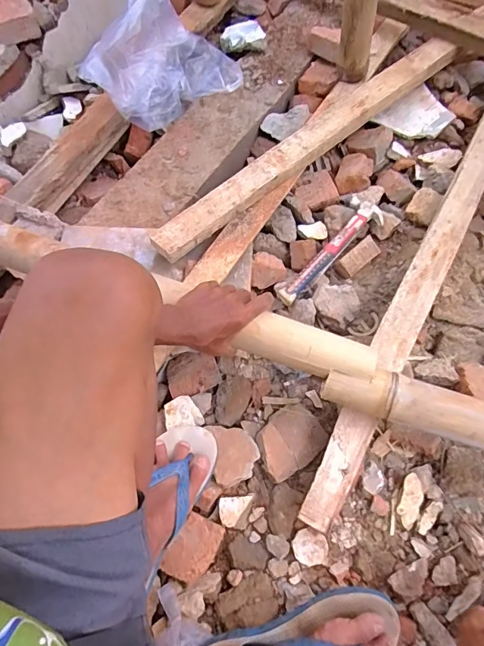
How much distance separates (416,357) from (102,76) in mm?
795

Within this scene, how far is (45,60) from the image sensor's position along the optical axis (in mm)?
952

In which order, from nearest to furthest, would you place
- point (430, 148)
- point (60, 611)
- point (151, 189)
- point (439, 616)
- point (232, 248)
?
point (60, 611) < point (439, 616) < point (232, 248) < point (151, 189) < point (430, 148)

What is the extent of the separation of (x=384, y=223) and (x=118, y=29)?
643 mm

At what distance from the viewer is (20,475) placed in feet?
1.03

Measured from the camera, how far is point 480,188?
79.2cm

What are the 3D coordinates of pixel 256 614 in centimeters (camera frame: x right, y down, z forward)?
(1.9, 38.5, 56.0)

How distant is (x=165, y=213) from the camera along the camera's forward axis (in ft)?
2.72

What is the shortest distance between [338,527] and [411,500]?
0.376ft

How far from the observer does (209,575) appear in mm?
603

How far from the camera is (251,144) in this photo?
94.9 centimetres

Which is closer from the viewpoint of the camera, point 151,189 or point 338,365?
point 338,365

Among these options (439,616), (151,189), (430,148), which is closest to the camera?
(439,616)

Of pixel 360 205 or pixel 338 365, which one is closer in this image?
pixel 338 365

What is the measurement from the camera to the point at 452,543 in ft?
1.95

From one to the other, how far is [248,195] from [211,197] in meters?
0.07

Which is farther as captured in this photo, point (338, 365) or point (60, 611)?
point (338, 365)

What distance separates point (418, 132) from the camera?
0.95m

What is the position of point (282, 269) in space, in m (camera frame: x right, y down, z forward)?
(0.077, -0.103, 0.810)

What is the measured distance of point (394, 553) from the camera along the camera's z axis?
1.970ft

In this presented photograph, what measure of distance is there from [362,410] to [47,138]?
2.865ft

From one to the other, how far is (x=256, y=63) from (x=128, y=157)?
41.3cm

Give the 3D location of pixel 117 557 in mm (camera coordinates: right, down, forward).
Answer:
(-106, 201, 363)
